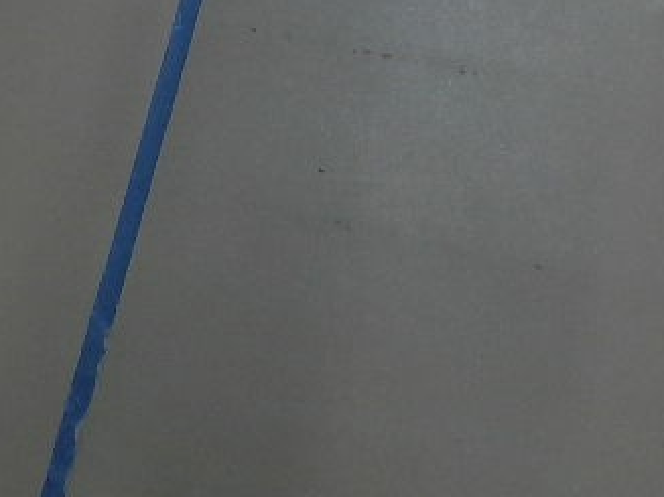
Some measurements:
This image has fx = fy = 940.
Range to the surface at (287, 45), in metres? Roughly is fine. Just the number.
0.42

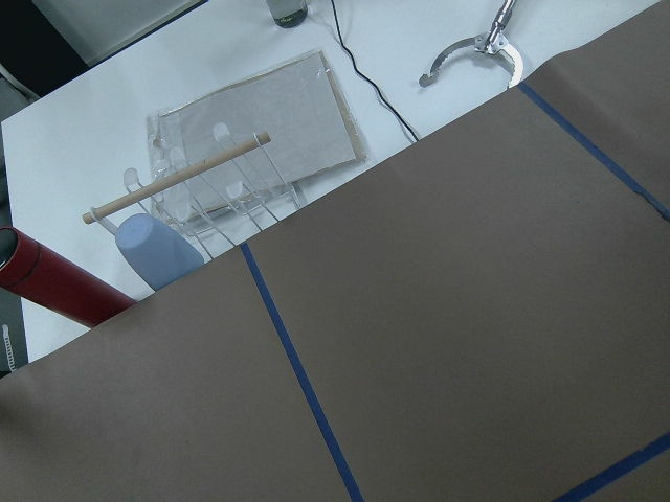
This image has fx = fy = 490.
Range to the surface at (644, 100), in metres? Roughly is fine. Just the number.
0.56

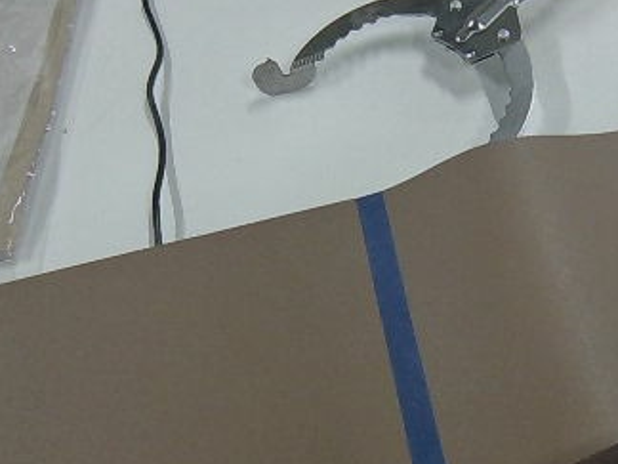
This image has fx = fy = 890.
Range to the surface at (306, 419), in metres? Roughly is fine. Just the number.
0.28

